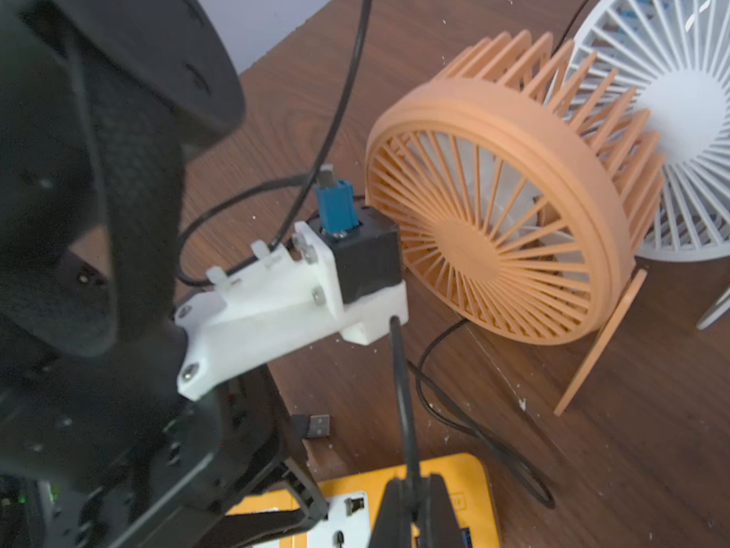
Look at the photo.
### How far away from the viewer does the orange fan near (x=486, y=225) sit, in millimeters?
152 mm.

### How far is the surface at (x=457, y=472) from me, looking through this camera, in millimeters?
173 mm, roughly.

### Estimate the distance from the camera to the surface at (x=539, y=178). Use millimeters.
Maybe 115 mm.

### How far is the surface at (x=595, y=236) from where the picture was taken, in millimeters?
It's 117 mm away.

### Could you estimate how far the surface at (x=284, y=294) is from the camera, in millimeters?
About 142 mm from the camera.

### The surface at (x=462, y=394) closer than 160 mm to the lens?
No

